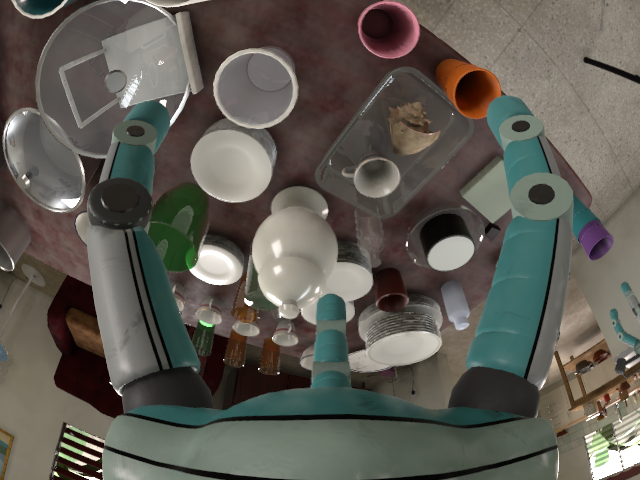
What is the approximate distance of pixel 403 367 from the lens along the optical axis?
2995mm

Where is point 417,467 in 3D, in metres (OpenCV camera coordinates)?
(0.010, 0.022, 0.024)

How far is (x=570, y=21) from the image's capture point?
31.67 inches

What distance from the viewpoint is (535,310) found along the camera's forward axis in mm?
49

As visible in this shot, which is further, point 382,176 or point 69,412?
point 69,412

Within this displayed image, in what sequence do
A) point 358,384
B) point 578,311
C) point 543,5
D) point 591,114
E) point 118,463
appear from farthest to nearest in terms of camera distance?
point 358,384
point 578,311
point 591,114
point 543,5
point 118,463

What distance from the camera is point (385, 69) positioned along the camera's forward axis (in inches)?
17.28

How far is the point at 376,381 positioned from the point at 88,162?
11.437 feet

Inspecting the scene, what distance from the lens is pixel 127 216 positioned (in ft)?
0.213

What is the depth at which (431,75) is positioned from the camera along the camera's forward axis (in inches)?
17.30

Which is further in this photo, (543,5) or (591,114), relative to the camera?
(591,114)

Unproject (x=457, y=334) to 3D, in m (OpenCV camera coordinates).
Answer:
(1.239, 0.852, 2.524)

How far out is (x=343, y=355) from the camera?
0.145 meters

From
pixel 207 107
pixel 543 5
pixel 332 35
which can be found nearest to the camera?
pixel 332 35

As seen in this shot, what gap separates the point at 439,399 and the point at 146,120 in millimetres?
3029

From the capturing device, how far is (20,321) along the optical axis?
202.3 centimetres

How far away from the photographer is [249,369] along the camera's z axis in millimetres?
2685

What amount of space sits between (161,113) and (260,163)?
0.401 metres

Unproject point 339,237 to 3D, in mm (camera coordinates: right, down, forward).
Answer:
(44, -6, 694)

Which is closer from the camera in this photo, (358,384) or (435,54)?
(435,54)

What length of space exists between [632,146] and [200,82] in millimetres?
2264

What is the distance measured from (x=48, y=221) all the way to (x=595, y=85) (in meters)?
2.319

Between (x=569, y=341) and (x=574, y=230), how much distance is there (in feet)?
12.202
